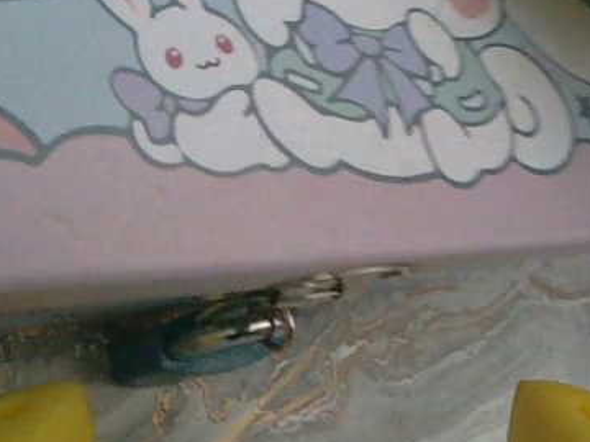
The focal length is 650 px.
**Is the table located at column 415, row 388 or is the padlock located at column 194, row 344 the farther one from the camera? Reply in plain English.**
The table lies farther out.

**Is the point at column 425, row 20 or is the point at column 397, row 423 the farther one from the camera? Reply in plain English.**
The point at column 397, row 423 lies farther out.

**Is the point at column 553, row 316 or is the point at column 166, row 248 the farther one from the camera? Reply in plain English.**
The point at column 553, row 316 lies farther out.

